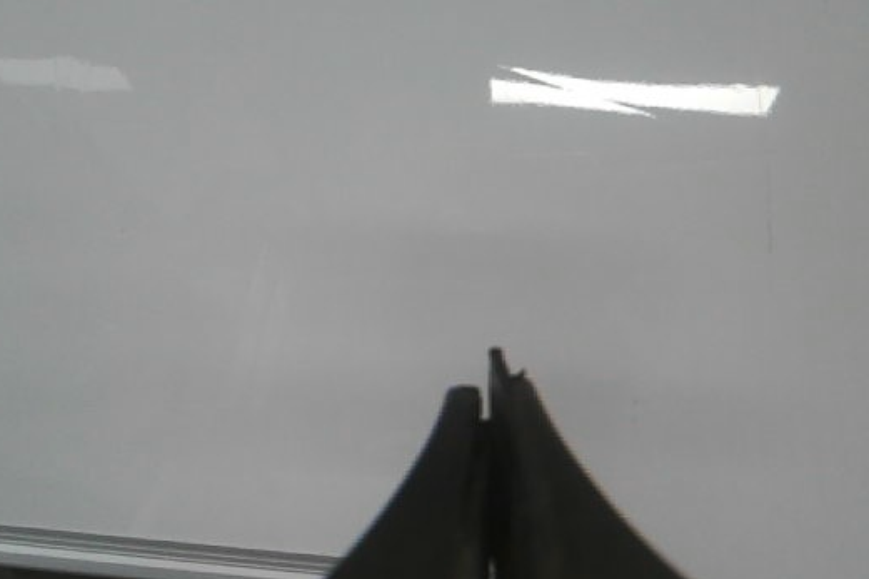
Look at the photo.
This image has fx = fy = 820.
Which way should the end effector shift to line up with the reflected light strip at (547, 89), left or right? right
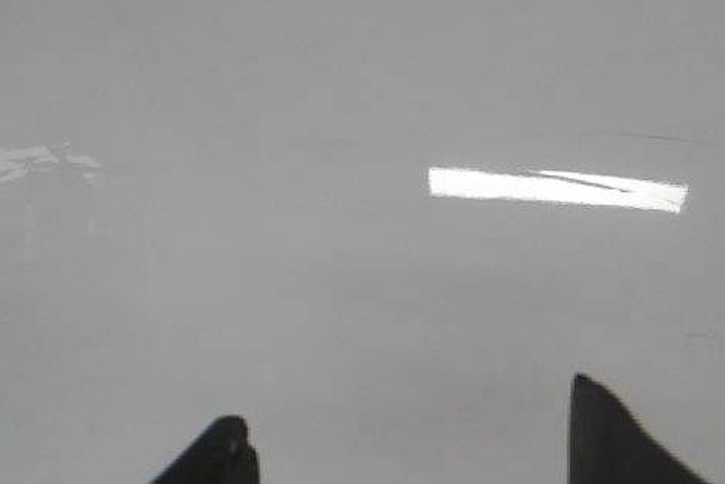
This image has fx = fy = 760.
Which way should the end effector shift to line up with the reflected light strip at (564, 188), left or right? right
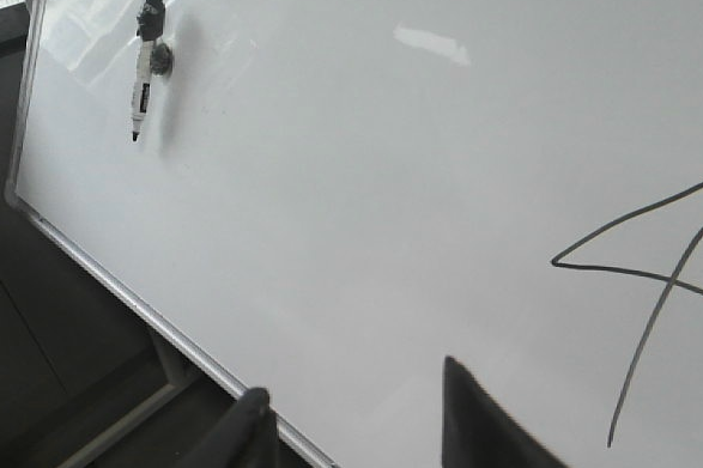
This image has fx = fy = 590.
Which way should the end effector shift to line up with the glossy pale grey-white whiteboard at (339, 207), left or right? left
